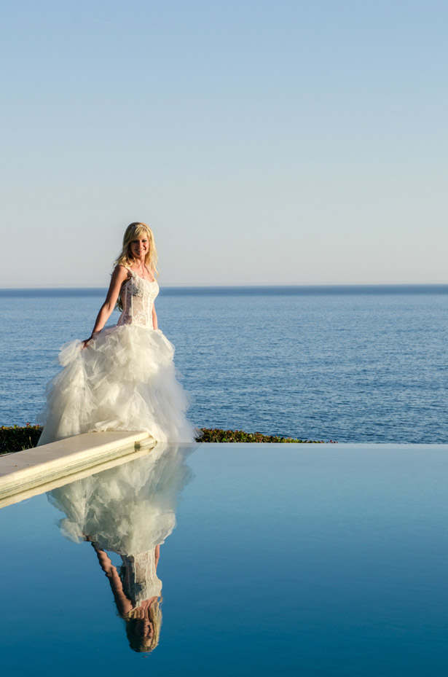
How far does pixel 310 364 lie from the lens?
54.6 meters

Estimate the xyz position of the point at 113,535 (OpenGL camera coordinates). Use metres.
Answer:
(-0.67, -1.19, -4.16)

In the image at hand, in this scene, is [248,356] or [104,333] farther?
[248,356]

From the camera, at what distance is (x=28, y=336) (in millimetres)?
76625

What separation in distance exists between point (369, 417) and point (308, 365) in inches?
750

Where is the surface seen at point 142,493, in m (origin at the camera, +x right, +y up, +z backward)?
(-0.61, -1.16, -5.18)

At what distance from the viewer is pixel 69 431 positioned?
7.37 meters

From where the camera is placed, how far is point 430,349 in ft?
208

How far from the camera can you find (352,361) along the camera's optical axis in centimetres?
5588

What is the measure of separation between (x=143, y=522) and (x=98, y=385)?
3100 mm

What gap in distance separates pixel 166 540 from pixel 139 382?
11.6ft

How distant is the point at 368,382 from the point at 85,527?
4204 cm

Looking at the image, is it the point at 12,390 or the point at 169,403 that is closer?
the point at 169,403

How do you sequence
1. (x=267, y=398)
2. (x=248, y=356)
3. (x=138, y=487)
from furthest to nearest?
1. (x=248, y=356)
2. (x=267, y=398)
3. (x=138, y=487)

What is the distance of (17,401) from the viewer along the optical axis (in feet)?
127

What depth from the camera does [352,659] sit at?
2727 millimetres

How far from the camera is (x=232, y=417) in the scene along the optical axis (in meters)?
34.0

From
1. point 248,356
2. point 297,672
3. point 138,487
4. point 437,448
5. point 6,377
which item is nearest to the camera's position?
point 297,672

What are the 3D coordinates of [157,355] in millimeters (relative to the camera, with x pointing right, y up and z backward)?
(-730, -185, -7613)

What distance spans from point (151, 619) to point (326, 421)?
31.4 m

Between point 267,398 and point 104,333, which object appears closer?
point 104,333

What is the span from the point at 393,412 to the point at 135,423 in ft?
99.6

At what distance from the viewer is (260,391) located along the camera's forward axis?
41625 millimetres
